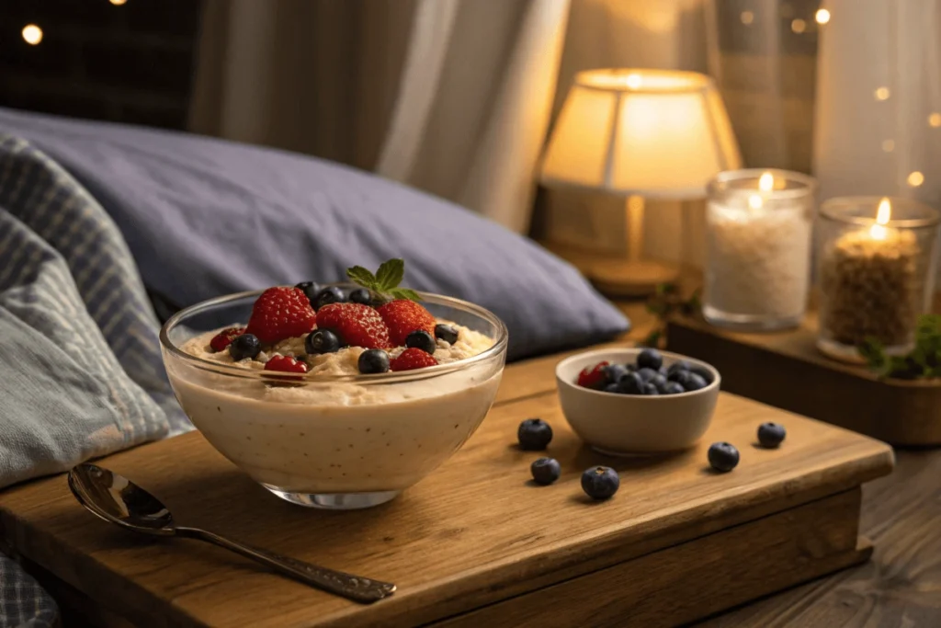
[request] How far from the camera would you say the glass candle holder @ (757, 248) is (inches)? Leave out the unit.
[reply] 49.9
[request] How far from the camera would you say the metal spoon @ (159, 522) is (inches)? Leave out the unit.
[reply] 35.0
[request] How far from the camera would you say the small white ceramic bowl @ (634, 408) is (inches)? Leave out the unit.
[reply] 38.6
[request] How far from the camera would you say the glass bowl @ (332, 409) is (inches)? Leave out the unit.
[reply] 33.4
[request] How far from the camera would you say the strawberry @ (281, 314) is (inches)? Leave out the unit.
[reply] 35.6
